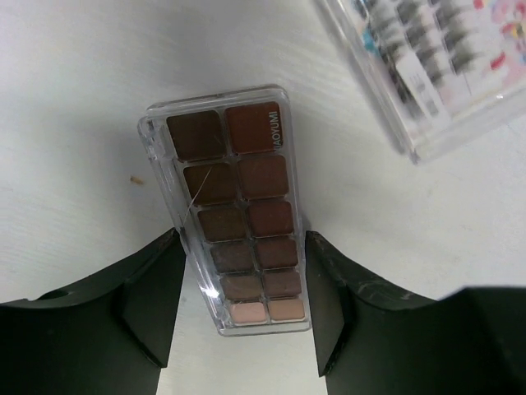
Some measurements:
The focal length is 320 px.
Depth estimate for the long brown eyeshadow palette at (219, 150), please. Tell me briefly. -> Roughly 11.9 cm from the viewpoint.
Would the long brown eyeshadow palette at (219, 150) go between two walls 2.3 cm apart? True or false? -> false
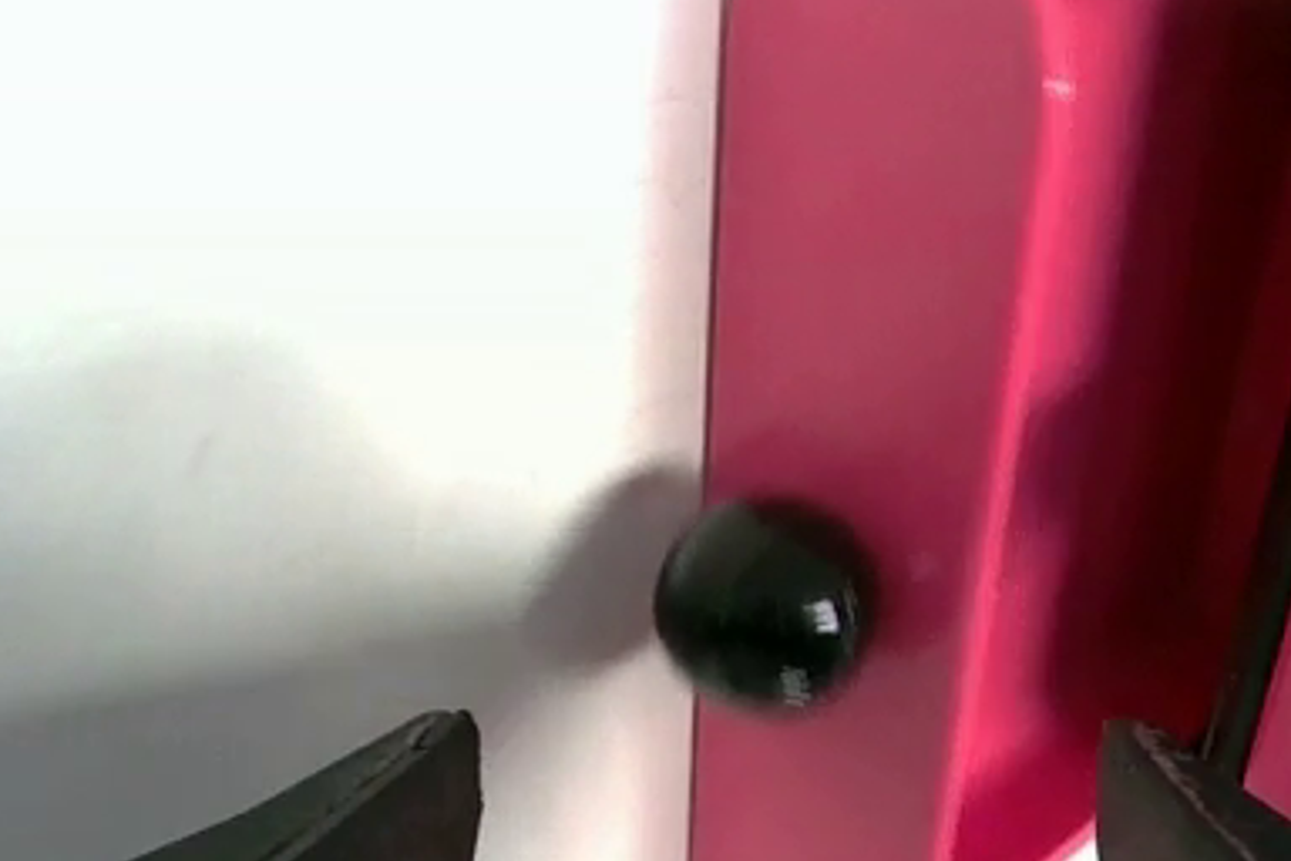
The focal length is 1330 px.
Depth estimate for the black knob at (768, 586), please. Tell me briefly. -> Roughly 16.8 cm from the viewpoint.
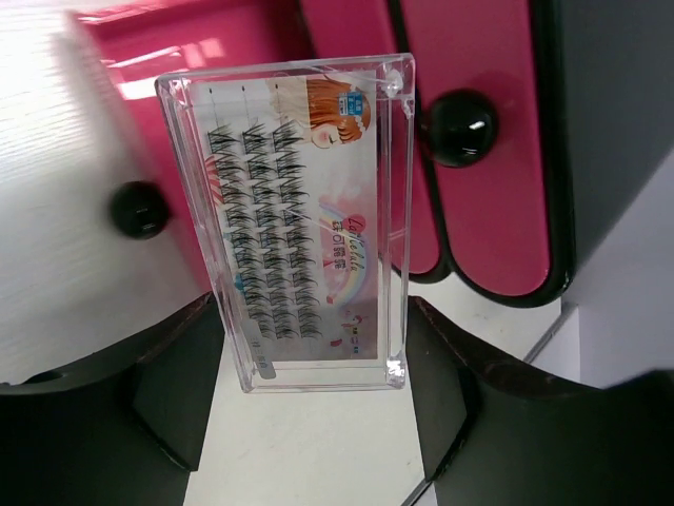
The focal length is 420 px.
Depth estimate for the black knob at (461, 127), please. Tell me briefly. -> Roughly 15.7 cm from the viewpoint.
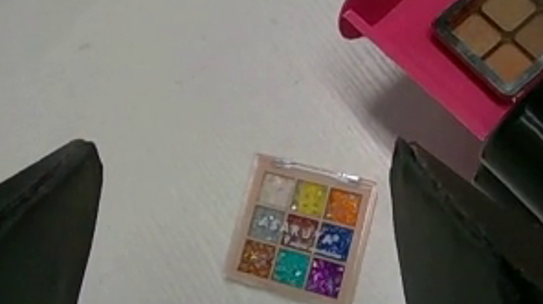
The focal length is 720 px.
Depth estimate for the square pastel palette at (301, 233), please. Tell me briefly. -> Roughly 38.5 cm from the viewpoint.
